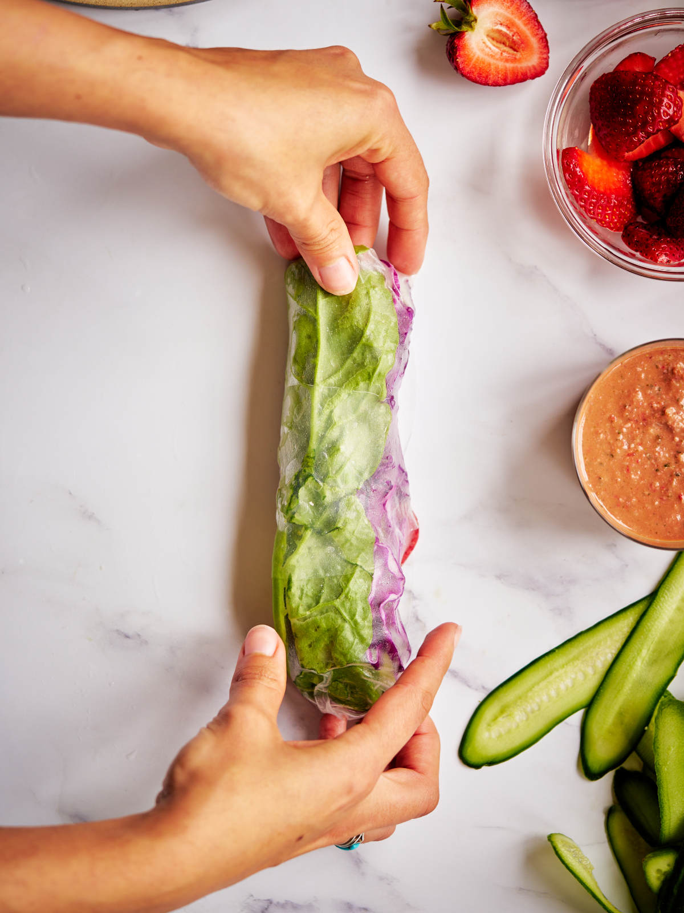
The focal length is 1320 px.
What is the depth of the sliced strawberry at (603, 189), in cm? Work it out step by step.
Opposite edges: (563, 149), (621, 231)
Actual size ≈ 3.7 cm
Apparent size = √((621 − 563)² + (231 − 149)²) = 100 px
Distance from the camera = focal length × actual size ÷ apparent size = 1320 × 3.7 ÷ 100 = 48.8 cm
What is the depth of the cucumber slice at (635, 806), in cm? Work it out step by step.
Opposite edges: (640, 772), (649, 843)
Actual size ≈ 2.7 cm
Apparent size = √((649 − 640)² + (843 − 772)²) = 72 px
Distance from the camera = focal length × actual size ÷ apparent size = 1320 × 2.7 ÷ 72 = 49.5 cm
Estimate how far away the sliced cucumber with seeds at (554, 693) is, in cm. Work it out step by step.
Opposite edges: (461, 740), (649, 603)
Actual size ≈ 8.9 cm
Apparent size = √((649 − 461)² + (740 − 603)²) = 233 px
Distance from the camera = focal length × actual size ÷ apparent size = 1320 × 8.9 ÷ 233 = 50.4 cm
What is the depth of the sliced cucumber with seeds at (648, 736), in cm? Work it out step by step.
Opposite edges: (666, 690), (645, 767)
Actual size ≈ 3.1 cm
Apparent size = √((666 − 645)² + (767 − 690)²) = 80 px
Distance from the camera = focal length × actual size ÷ apparent size = 1320 × 3.1 ÷ 80 = 51.1 cm
